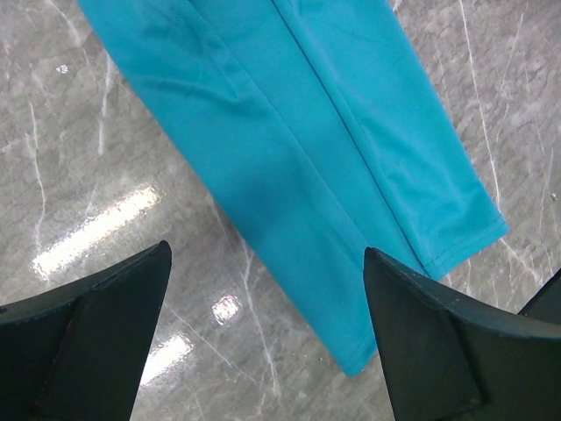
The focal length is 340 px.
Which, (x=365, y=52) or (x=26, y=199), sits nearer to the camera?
(x=26, y=199)

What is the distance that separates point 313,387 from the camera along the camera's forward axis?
30.5 centimetres

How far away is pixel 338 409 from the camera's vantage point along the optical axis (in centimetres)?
31.2

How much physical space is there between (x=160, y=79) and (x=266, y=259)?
167 mm

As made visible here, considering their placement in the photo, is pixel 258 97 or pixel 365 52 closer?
pixel 258 97

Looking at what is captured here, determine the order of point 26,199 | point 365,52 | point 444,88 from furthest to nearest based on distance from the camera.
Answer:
1. point 444,88
2. point 365,52
3. point 26,199

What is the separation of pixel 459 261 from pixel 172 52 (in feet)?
1.052

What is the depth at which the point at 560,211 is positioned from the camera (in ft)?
1.286

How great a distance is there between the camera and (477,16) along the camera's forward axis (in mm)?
361

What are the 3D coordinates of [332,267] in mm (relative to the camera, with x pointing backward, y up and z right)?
(-305, -48, 47)

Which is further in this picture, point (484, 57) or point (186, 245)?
point (484, 57)

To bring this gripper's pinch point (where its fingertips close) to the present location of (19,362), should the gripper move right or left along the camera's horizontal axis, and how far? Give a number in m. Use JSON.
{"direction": "left", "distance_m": 0.043}

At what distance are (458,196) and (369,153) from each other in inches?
4.27

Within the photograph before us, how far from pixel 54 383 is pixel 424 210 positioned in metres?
0.325

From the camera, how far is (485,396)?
6.3 centimetres

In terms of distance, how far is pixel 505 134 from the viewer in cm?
37.0

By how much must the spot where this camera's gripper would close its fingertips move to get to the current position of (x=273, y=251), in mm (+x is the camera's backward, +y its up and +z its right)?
(-143, -15, 1)

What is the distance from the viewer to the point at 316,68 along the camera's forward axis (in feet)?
0.995

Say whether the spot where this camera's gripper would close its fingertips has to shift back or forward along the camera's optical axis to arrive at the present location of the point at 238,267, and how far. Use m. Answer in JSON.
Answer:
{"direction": "forward", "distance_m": 0.138}

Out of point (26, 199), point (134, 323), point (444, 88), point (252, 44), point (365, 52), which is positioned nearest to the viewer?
point (134, 323)

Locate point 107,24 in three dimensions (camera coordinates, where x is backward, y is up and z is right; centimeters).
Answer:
(-25.4, 14.1, -12.9)

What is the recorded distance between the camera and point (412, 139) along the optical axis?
330 mm

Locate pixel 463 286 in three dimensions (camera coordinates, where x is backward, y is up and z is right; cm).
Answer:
(-35.2, -7.6, 19.0)

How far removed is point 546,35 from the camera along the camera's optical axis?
0.389 m

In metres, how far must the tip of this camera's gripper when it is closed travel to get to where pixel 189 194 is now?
0.147

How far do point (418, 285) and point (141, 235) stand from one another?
223 mm

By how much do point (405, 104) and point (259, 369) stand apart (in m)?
0.277
